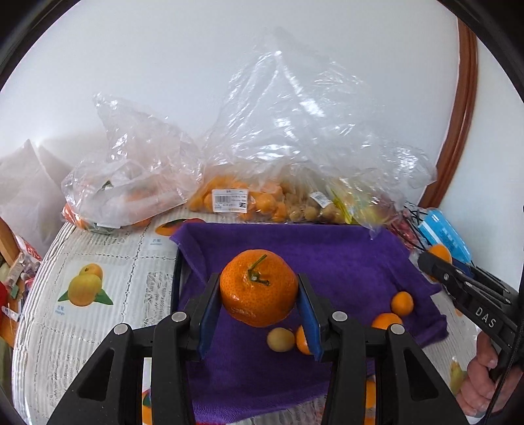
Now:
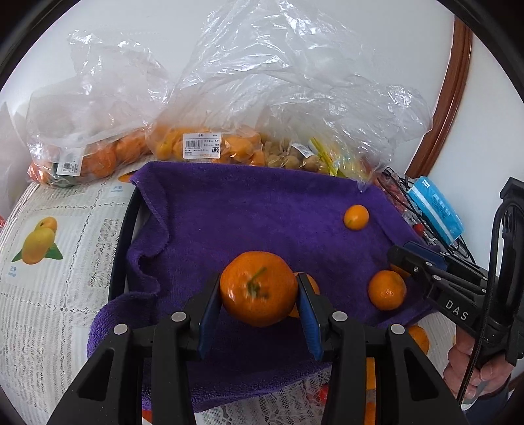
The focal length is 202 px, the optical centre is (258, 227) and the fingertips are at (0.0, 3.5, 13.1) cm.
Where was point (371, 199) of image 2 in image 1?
[381, 243]
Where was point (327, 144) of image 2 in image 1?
[342, 194]
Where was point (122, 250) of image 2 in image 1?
[173, 305]
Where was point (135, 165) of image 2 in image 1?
[169, 217]
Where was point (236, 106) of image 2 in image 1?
[260, 168]
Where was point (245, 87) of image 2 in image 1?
[267, 152]
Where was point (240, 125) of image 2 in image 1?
[264, 182]
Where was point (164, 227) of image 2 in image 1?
[204, 281]
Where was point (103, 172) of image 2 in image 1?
[140, 224]
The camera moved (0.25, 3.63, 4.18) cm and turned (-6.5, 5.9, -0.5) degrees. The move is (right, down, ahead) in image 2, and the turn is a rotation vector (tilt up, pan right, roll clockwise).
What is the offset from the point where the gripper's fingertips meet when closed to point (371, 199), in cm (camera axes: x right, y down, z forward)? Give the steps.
Same point in image 1: (381, 243)
Lens distortion: too large to triangulate
Depth ≈ 27.8 cm
Right of the camera ≈ 17.7 cm
Down from the camera ≈ -4.3 cm
Offset = (right, down, depth) - fingertips = (17.7, -4.3, 27.8) - (0.0, 3.5, 13.1) = (17.7, -7.8, 14.7) cm
If I closed now, would that point be between the fingertips? no
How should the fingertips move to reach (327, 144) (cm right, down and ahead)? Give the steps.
Same point in image 1: (342, 194)
Lens distortion: too large to triangulate
Depth ≈ 26.8 cm
Right of the camera ≈ 10.2 cm
Down from the camera ≈ -12.3 cm
Offset = (right, down, depth) - fingertips = (10.2, -12.3, 26.8) - (0.0, 3.5, 13.1) = (10.2, -15.8, 13.7) cm
If I closed now, would that point be between the fingertips? no
